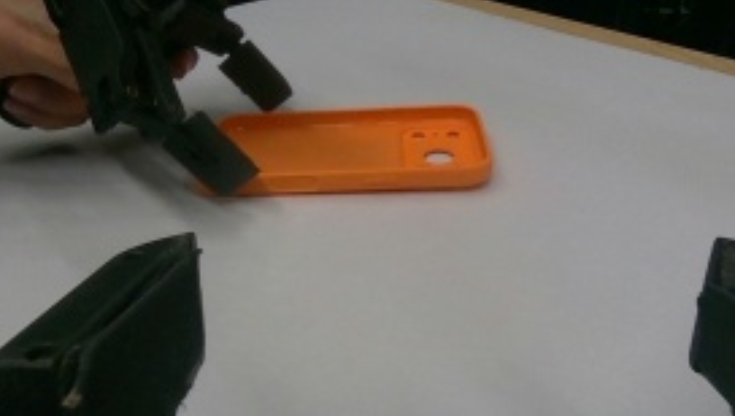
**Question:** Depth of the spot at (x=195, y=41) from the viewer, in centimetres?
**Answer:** 32 cm.

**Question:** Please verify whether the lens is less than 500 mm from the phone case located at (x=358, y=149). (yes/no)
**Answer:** Yes.

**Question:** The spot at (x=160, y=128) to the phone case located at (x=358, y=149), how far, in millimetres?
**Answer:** 113 mm.

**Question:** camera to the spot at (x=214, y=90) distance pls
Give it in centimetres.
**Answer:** 42 cm.

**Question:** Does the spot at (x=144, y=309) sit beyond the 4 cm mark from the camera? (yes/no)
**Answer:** Yes.

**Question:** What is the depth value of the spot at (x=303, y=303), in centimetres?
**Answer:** 23 cm.

